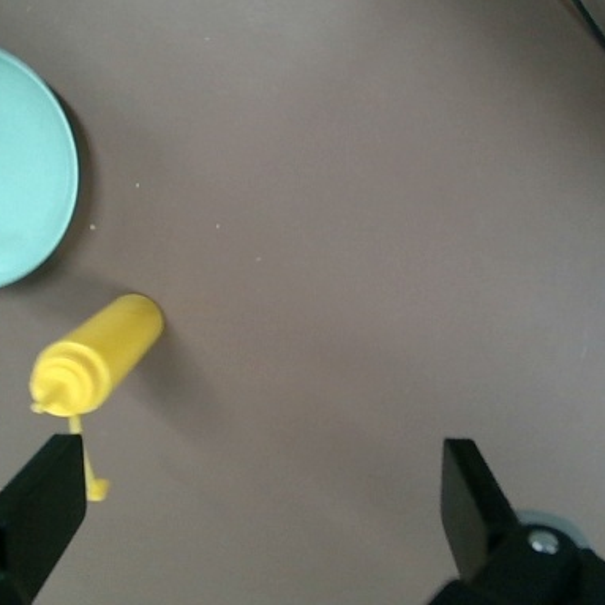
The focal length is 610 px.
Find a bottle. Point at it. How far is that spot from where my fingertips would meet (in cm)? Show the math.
Where the fingertips would meet: at (268, 451), depth ≈ 16.4 cm
Bottle: at (100, 353), depth ≈ 39.2 cm
Ahead = object depth - fingertip depth = 39.2 - 16.4 = 22.8 cm
Right of the fingertips ≈ -12.3 cm
Down from the fingertips ≈ 2.0 cm
Total distance = √(ahead² + right² + down²) = √(22.8² + (-12.3)² + 2.0²) = 26.0 cm
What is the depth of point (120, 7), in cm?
48.8
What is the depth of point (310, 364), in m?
0.511
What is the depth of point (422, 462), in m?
0.515
